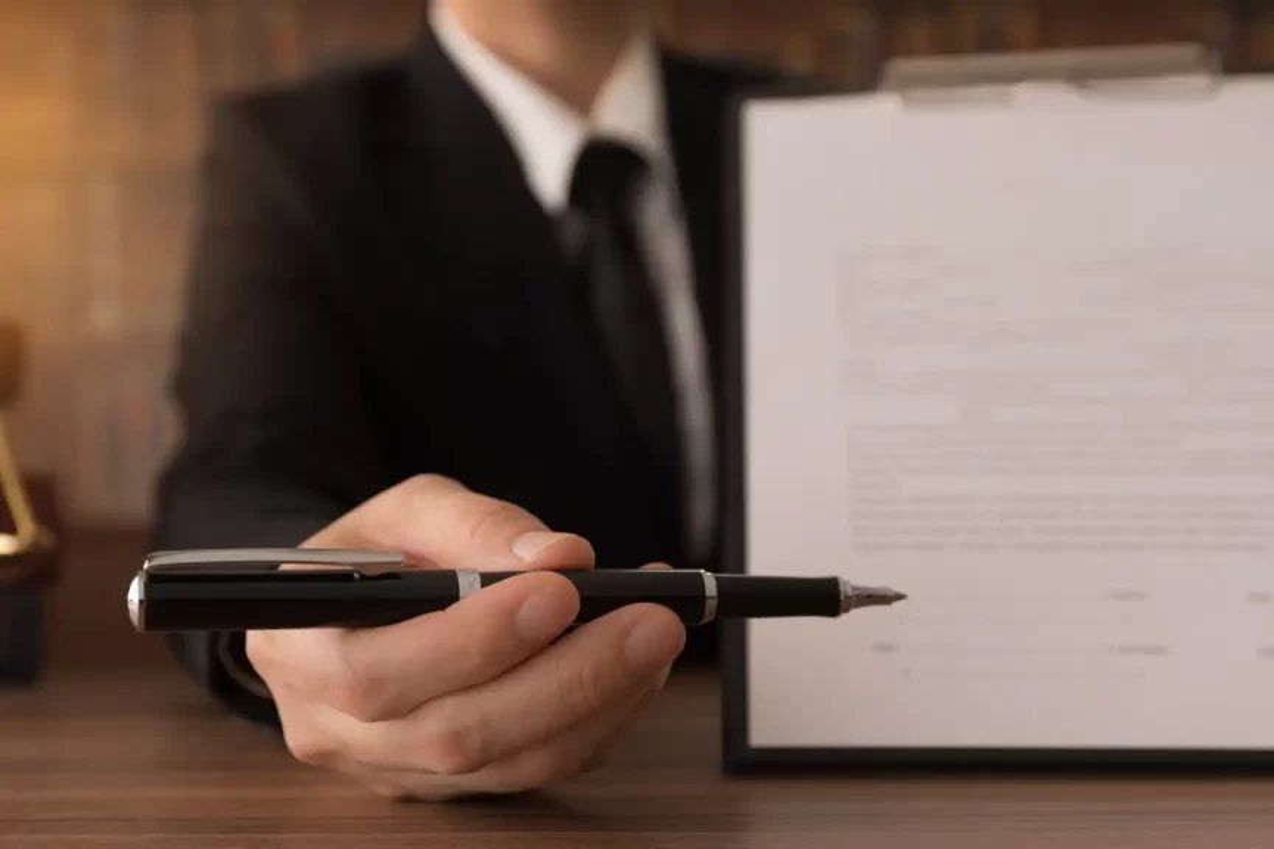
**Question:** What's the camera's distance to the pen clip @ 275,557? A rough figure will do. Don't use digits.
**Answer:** thirty-six centimetres

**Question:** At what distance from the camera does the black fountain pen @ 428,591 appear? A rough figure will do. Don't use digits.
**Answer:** thirty-six centimetres

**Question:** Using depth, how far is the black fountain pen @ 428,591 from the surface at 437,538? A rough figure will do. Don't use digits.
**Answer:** three centimetres

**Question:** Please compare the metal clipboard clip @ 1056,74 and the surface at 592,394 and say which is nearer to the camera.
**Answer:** the metal clipboard clip @ 1056,74

